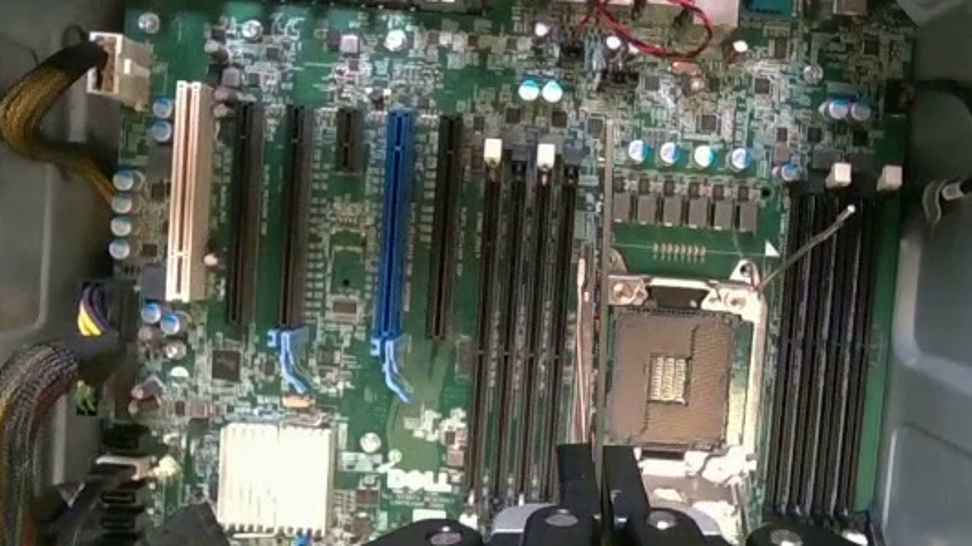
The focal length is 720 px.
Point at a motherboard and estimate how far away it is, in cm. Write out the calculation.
Pixel: (428, 247)
Endpoints: (140, 316), (891, 294)
Size in the image = √((891 - 140)² + (316 - 294)²) = 751 px
True size ≈ 30.6 cm
Distance from the camera = focal length × true size / size in the image = 720 × 30.6 / 751 = 29.3 cm
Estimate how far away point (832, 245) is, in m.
0.294
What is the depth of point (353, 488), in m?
0.298
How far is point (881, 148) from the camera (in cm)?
29.4
